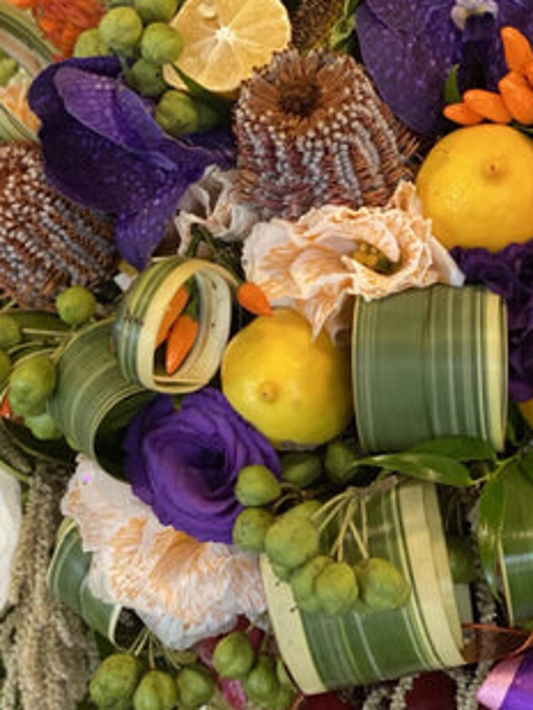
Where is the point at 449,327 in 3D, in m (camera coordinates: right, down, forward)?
(0.07, -0.01, 0.63)

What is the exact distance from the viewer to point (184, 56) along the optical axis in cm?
70

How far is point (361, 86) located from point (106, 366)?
0.16m

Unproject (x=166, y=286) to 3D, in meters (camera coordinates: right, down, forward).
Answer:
(-0.04, -0.03, 0.64)

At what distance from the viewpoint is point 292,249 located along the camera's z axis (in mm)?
667

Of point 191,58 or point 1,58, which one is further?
point 1,58

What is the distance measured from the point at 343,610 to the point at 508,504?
8 cm

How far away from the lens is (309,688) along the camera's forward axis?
2.23 ft

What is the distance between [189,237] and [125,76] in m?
0.07

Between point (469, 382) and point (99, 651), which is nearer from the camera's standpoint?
point (469, 382)

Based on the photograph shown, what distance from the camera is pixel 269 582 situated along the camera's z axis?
67cm

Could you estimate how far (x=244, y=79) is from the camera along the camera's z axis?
2.24 feet

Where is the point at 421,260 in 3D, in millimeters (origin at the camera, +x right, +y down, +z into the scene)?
(63, -38, 651)

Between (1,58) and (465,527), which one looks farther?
(1,58)

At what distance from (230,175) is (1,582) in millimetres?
221

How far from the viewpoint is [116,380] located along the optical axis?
67cm

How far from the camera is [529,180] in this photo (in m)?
0.65

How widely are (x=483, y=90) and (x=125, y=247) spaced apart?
0.55ft

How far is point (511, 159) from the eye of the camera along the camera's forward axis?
2.12 feet

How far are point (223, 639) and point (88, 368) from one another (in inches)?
5.2

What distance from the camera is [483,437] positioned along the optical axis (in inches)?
25.2
